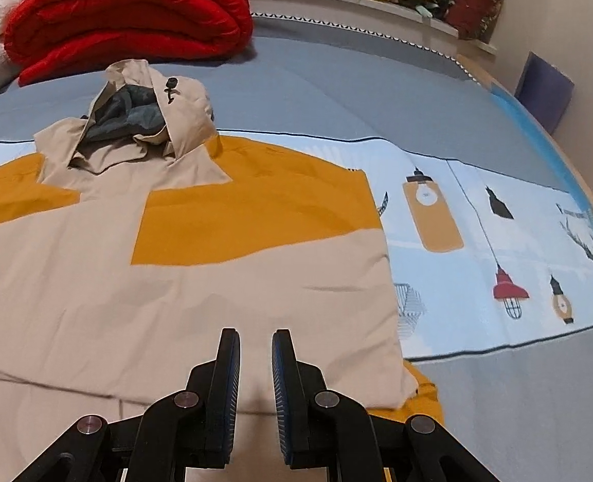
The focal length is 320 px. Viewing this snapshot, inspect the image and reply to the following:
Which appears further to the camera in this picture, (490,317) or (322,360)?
(490,317)

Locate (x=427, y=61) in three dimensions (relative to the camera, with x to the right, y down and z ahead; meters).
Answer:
(0.453, -0.590, 0.871)

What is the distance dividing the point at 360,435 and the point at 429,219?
35.5cm

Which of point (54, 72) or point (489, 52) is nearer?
point (54, 72)

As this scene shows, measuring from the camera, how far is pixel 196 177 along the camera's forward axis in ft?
1.066

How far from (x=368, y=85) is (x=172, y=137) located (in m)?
0.476

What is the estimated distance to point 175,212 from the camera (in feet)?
0.910

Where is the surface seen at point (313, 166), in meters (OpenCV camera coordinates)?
(0.022, -0.091, 0.382)

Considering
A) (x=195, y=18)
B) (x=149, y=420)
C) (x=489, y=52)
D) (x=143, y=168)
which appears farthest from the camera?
(x=489, y=52)

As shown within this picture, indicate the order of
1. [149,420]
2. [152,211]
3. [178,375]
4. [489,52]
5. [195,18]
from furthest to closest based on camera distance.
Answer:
[489,52], [195,18], [152,211], [178,375], [149,420]

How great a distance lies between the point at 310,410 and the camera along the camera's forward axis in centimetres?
7.6

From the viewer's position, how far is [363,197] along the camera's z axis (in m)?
0.362

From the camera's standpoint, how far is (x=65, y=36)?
1.413 feet

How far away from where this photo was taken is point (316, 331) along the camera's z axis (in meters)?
0.232

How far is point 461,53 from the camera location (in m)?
0.981

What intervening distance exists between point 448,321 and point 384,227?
0.129m

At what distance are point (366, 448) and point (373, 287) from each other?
0.213 m

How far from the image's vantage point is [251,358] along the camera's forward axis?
22.2 centimetres

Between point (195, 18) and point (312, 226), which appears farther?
point (195, 18)

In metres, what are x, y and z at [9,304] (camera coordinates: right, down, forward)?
(-0.267, 0.058, 0.202)

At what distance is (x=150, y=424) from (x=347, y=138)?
1.507 feet

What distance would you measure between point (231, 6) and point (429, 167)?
47.1 cm

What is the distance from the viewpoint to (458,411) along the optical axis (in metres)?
0.235
